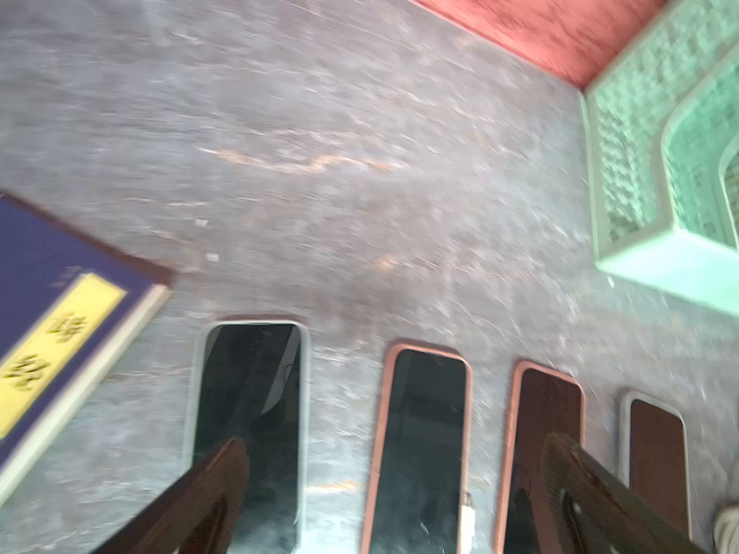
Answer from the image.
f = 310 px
To line up on the phone at (x=417, y=516), the camera view shows the gripper should go down.
In the gripper's forward direction, the gap from the tips to the phone at (x=417, y=516) measures seven centimetres.
